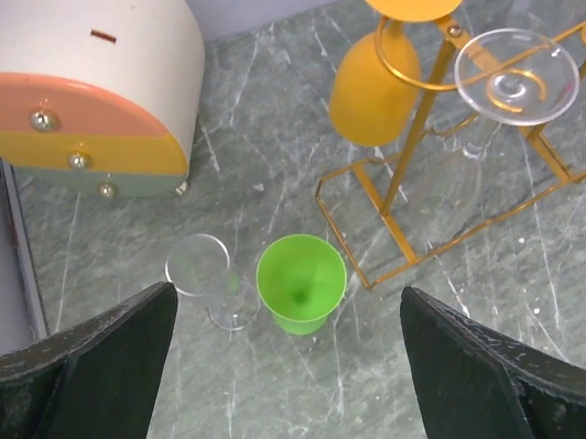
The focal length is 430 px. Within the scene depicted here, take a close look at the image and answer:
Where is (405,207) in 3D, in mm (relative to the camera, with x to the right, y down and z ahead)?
(156, -16, 600)

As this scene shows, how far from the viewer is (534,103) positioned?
9.76 inches

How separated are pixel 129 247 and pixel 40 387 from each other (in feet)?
1.767

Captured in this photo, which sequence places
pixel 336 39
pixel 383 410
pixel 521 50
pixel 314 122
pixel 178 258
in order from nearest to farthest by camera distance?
pixel 521 50 → pixel 178 258 → pixel 383 410 → pixel 314 122 → pixel 336 39

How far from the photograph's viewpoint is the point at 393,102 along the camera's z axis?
14.81 inches

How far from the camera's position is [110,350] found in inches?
3.98

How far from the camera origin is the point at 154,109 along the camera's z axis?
423 millimetres

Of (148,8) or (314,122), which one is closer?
(148,8)

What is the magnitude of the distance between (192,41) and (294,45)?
0.236 meters

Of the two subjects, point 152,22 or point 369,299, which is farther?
point 369,299

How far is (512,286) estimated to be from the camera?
557mm

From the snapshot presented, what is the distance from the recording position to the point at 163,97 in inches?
17.29

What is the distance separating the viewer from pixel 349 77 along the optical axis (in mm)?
383

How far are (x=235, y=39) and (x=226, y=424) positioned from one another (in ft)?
1.878

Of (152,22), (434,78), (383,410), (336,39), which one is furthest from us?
(336,39)

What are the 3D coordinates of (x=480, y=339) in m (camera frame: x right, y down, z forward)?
(0.045, 0.029, 0.101)

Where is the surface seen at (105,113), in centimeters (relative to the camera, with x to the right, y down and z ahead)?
(-17.7, -10.0, 40.9)

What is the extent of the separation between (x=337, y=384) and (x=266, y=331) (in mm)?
109

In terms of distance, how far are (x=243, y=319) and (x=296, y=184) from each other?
0.660 ft

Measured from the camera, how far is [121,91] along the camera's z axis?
39.5cm

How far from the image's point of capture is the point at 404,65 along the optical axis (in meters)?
0.351

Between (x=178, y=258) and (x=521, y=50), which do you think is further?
(x=178, y=258)

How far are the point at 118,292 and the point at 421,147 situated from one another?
46.6 centimetres
